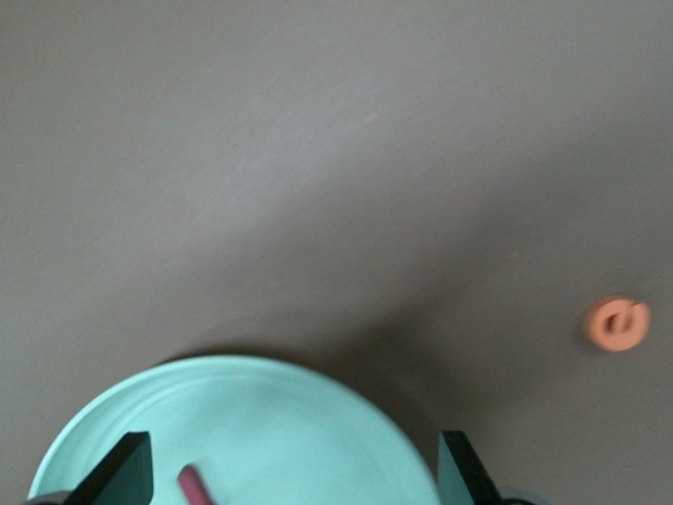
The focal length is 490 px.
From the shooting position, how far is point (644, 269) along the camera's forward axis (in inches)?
9.21

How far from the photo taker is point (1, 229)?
22.8cm

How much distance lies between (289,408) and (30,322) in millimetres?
134

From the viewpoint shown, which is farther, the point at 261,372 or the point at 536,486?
the point at 536,486

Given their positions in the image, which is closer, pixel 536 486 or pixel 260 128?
pixel 260 128

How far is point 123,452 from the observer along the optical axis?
0.132m

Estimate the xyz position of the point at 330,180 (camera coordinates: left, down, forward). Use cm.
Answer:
(0.3, -3.4, 22.7)

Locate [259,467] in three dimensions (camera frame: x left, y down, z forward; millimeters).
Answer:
(38, 105, 235)

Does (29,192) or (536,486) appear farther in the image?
(536,486)

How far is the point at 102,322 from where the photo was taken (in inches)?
9.20

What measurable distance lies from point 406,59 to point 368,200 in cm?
6.6

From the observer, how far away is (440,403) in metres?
0.240

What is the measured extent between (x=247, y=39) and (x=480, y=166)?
0.121 meters

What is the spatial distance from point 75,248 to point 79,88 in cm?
7.4

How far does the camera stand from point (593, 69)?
0.732ft

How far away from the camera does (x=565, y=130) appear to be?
226 mm

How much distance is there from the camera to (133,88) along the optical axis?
0.221 m
